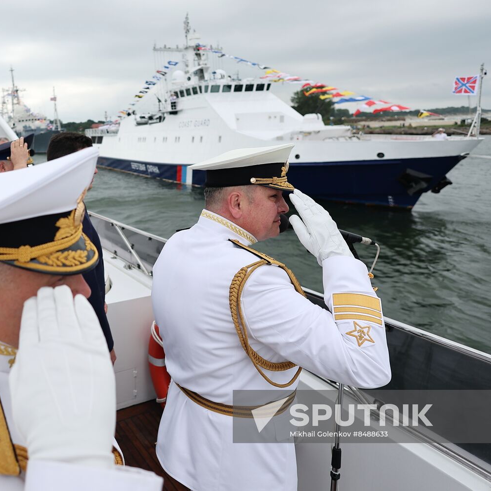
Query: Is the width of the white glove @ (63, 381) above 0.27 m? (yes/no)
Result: no
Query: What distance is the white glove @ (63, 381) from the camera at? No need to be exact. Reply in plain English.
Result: It's roughly 0.54 m from the lens.
